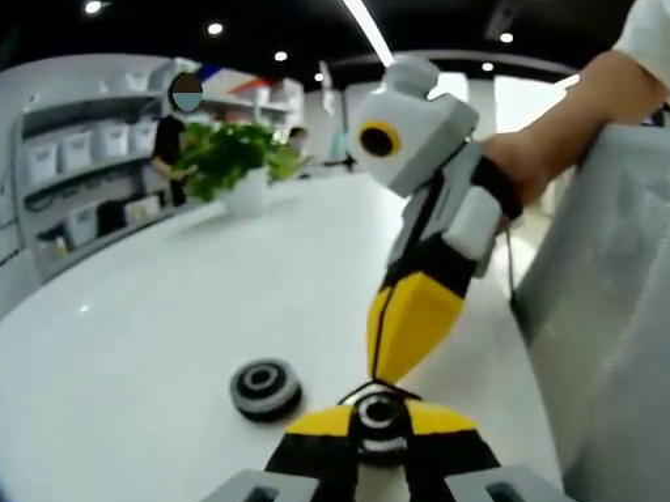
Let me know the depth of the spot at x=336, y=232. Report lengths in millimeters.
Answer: I'd estimate 493 mm.
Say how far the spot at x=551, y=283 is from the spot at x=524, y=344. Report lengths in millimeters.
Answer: Just about 66 mm.
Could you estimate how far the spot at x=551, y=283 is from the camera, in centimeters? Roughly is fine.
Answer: The camera is 18 cm from the spot at x=551, y=283.
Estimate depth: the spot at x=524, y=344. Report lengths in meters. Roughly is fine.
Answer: Close to 0.16 m.
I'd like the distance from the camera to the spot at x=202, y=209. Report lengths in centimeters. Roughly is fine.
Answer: 114 cm.
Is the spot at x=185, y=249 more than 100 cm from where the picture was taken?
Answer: No
